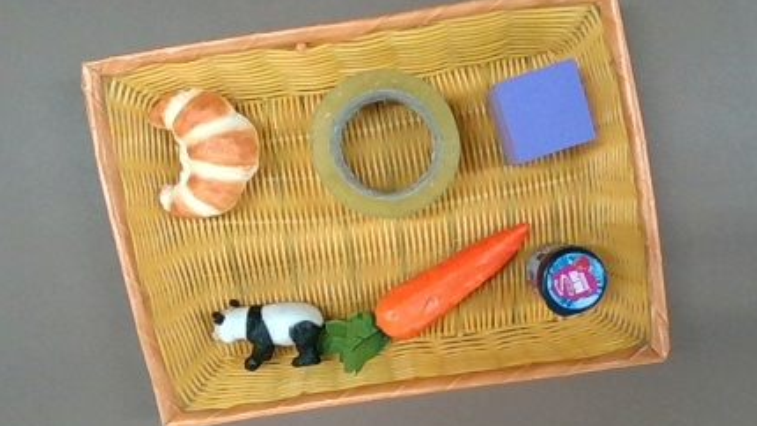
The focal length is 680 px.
Prompt: which is longer irl, the basket at (291, 243) or the tape
Response: The basket.

Prompt: What 3D move in camera directions (left/right, up/down, forward/back) takes the tape at (377, 85) to the position of the basket at (291, 243)? (in millimeters)
Response: Left by 76 mm, down by 116 mm and forward by 65 mm.

